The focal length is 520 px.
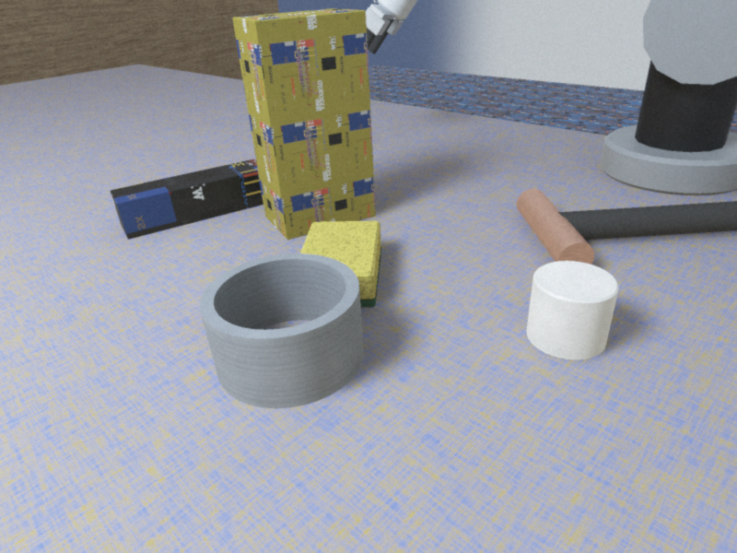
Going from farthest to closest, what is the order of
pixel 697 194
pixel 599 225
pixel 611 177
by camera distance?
pixel 611 177 > pixel 697 194 > pixel 599 225

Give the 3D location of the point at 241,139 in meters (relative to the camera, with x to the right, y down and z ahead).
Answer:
(-0.188, -0.203, 0.767)

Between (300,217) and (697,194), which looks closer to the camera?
(300,217)

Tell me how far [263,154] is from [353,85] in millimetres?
97

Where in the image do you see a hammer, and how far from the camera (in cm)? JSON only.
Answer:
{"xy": [616, 223], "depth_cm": 41.7}

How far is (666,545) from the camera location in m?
0.207

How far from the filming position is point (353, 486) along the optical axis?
0.783 feet

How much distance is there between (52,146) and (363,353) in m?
0.720

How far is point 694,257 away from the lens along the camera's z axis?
401 millimetres

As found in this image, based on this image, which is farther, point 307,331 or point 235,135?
point 235,135

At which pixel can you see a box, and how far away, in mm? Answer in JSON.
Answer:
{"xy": [310, 115], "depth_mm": 425}

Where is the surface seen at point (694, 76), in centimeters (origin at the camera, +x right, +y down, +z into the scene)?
(29.2, -17.9, 46.3)

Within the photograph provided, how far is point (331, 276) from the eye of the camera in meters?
0.325

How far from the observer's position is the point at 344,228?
41.5 cm

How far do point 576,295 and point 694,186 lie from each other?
30.0 cm

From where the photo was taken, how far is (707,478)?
0.761 feet

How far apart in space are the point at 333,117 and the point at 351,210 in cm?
8.8

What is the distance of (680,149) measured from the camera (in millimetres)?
510

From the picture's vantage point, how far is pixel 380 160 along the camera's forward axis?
64.7 centimetres
